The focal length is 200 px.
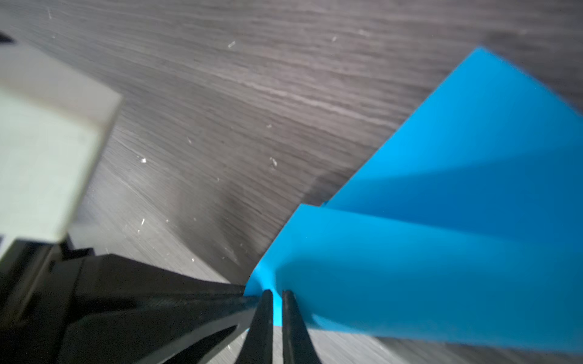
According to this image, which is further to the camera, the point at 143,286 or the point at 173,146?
the point at 173,146

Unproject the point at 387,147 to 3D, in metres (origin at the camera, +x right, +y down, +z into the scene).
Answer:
(0.035, -0.011, 0.066)

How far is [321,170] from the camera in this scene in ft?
0.274

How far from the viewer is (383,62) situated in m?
0.065

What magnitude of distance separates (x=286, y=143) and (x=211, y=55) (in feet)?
0.188

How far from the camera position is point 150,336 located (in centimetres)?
7.2

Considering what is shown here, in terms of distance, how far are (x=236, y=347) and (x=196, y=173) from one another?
4.70 inches

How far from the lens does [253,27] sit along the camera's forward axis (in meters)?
0.085

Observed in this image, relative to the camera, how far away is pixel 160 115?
133 mm

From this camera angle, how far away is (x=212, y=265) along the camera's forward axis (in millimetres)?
139

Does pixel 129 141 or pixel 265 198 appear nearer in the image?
pixel 265 198

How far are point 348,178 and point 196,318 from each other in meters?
0.082

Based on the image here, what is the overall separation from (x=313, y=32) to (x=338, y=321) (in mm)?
106

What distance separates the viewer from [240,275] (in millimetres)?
126

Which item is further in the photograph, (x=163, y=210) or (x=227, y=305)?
(x=163, y=210)

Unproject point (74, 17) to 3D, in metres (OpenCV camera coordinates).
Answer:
(-0.166, -0.127, 0.165)

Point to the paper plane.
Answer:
(442, 252)

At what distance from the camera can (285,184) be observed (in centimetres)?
9.4
